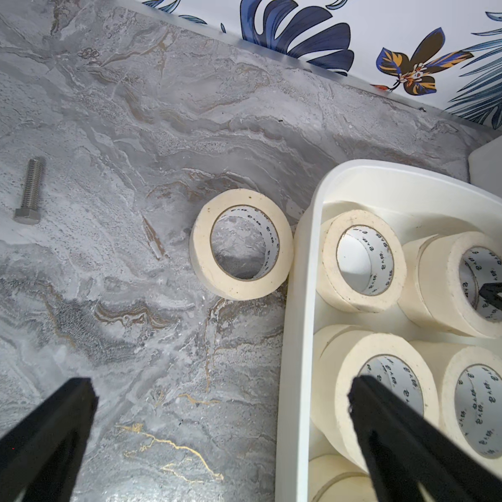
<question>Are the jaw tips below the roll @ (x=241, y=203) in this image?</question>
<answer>Yes</answer>
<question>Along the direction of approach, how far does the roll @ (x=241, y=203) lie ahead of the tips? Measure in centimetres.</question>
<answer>Roughly 23.4cm</answer>
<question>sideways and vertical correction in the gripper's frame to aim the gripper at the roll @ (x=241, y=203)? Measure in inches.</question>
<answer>Right: 0.8in, then down: 0.9in</answer>
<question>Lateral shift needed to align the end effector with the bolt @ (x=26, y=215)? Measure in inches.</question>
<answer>Left: 7.5in</answer>
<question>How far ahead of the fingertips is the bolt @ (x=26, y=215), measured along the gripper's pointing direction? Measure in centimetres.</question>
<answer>Roughly 19.0cm</answer>
